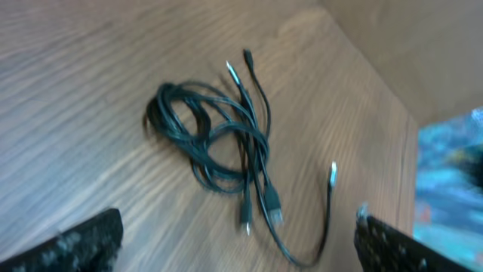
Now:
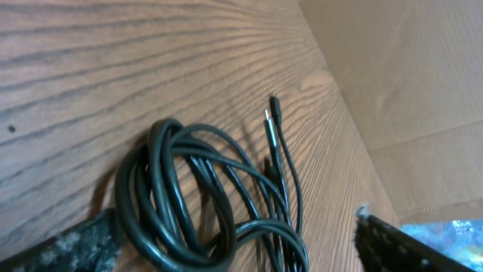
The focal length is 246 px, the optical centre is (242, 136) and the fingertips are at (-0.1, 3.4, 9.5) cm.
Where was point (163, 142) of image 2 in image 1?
[162, 94]
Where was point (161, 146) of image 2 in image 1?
[162, 96]
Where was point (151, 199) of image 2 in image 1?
[164, 117]
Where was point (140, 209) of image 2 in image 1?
[161, 122]
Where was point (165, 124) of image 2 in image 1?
[164, 87]
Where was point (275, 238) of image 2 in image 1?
[247, 135]
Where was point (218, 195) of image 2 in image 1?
[203, 115]
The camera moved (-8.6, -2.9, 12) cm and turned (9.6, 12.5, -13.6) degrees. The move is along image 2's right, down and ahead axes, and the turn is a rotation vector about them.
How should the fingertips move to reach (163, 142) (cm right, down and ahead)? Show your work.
In image 1: (162, 94)
Lens distortion: small
With the camera's turn undone = (162, 94) rotated by (-9.6, -12.5, 13.6) degrees = (109, 108)
Disparity in x = 109 - 163 = -54 px
Pixels from centre = 109 - 242 = -133 px
Depth = (focal length * move right - pixels from centre * move ahead) / disparity = (246 * (-8.6) - (-133) * 12) / (-54) = (-2115.6 - (-1596)) / (-54) = -519.6 / (-54) = 9.6 cm
Right of the camera = (x - centre x) * depth / focal length = (163 - 242) * 9.6 / 246 = -3.1 cm
Down from the camera = (y - centre y) * depth / focal length = (142 - 136) * 9.6 / 246 = 0.2 cm
From the fingertips = (right, down, depth) - fingertips = (-3.1, 0.2, 9.6) - (-0.1, 3.4, 9.5) = (-3.0, -3.2, 0.1) cm
Between the fingers? no
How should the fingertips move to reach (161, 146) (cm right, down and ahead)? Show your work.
In image 1: (162, 96)
Lens distortion: small
With the camera's turn undone = (162, 96) rotated by (-9.6, -12.5, 13.6) degrees = (108, 110)
Disparity in x = 108 - 161 = -53 px
Pixels from centre = 108 - 242 = -134 px
Depth = (focal length * move right - pixels from centre * move ahead) / disparity = (246 * (-8.6) - (-134) * 12) / (-53) = (-2115.6 - (-1608)) / (-53) = -507.6 / (-53) = 9.6 cm
Right of the camera = (x - centre x) * depth / focal length = (161 - 242) * 9.6 / 246 = -3.2 cm
Down from the camera = (y - centre y) * depth / focal length = (146 - 136) * 9.6 / 246 = 0.4 cm
From the fingertips = (right, down, depth) - fingertips = (-3.2, 0.4, 9.6) - (-0.1, 3.4, 9.5) = (-3.1, -3.0, 0.1) cm
Between the fingers? no
